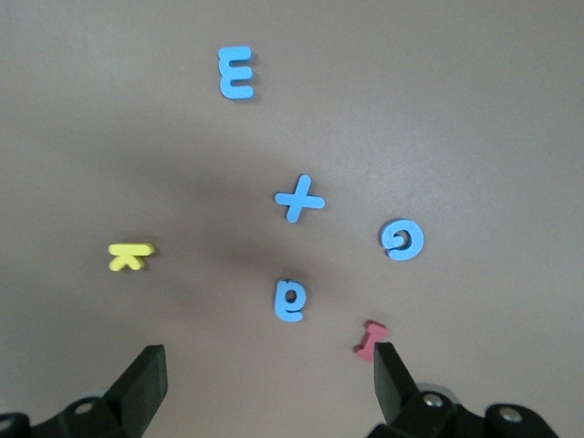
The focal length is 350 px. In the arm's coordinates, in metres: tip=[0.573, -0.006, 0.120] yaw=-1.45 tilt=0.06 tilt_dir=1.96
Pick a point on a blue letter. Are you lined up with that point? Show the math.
Blue letter: at (286, 309)
Spot straight below the gripper: (287, 274)
Error right in the picture ≈ 0.000 m
Error up in the picture ≈ -0.028 m
Picture right, in the arm's axes = (cos(yaw), sin(yaw)) = (cos(-1.45), sin(-1.45)) = (0.121, -0.993)
Picture up, in the arm's axes = (-sin(yaw), cos(yaw)) = (0.993, 0.121)
Move = error right × picture right + error up × picture up = 0.000 × (0.121, -0.993) + (-0.028) × (0.993, 0.121) = (-0.028, -0.003) m
Target = tip + move = (0.573, -0.006) + (-0.028, -0.003) = (0.545, -0.009) m
Distance to move = √((-0.028)² + (-0.003)²) = 0.028 m
Lined up (within 0.02 m)? 0.028 ≥ 0.02, so no
